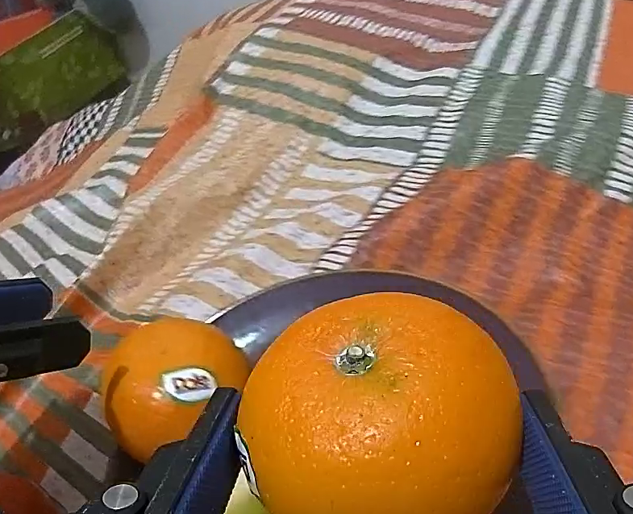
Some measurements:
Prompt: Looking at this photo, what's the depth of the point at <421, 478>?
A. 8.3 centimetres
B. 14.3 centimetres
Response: A

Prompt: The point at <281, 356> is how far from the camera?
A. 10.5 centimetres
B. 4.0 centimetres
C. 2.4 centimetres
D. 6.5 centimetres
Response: A

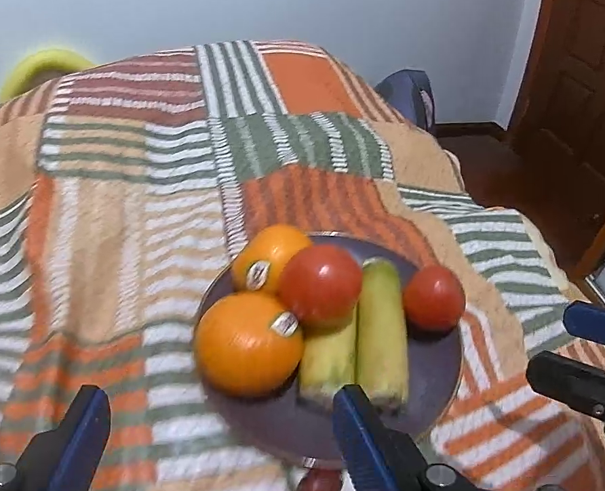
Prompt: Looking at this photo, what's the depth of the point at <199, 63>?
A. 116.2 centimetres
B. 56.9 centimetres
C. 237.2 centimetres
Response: B

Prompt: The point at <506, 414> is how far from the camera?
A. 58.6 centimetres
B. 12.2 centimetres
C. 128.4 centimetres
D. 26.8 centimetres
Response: D

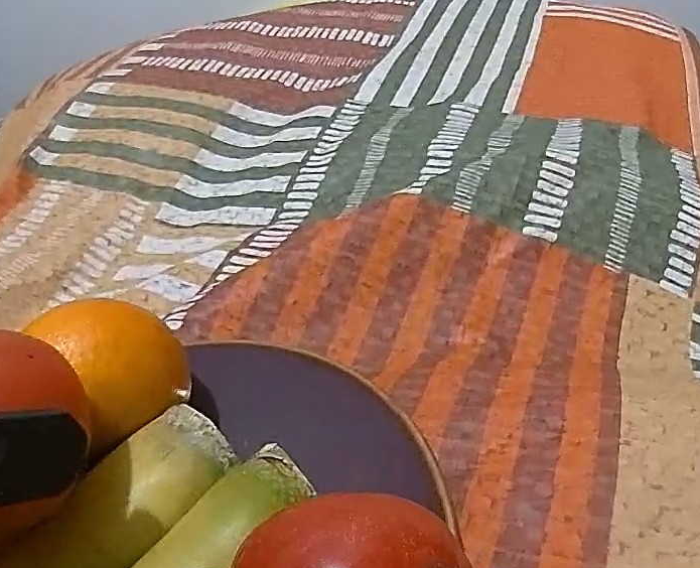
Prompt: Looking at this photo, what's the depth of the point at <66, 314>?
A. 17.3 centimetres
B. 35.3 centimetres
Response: A

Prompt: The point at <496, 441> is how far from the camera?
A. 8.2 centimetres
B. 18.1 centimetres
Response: B

